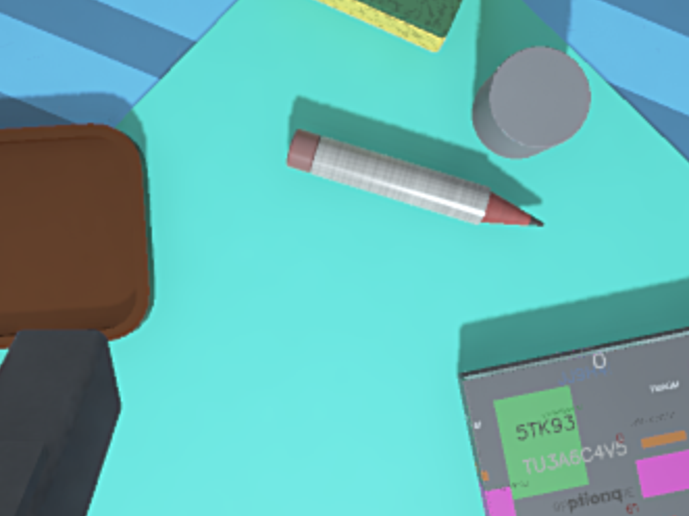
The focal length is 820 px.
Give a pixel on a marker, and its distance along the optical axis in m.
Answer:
[402,182], 0.363 m

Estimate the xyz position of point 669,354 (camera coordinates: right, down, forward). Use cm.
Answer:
(14.4, 4.3, 36.3)

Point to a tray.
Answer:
[32,234]

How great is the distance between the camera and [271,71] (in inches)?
14.96

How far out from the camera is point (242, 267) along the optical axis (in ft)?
1.253

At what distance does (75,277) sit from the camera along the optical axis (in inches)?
14.90

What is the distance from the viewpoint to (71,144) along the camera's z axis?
0.377 meters

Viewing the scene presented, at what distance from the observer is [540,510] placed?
0.364m

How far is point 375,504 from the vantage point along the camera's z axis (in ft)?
1.262

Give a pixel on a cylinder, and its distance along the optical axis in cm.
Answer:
(531, 102), 33.5 cm

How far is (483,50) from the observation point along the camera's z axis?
38.1 cm

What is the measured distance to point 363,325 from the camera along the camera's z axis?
383 millimetres
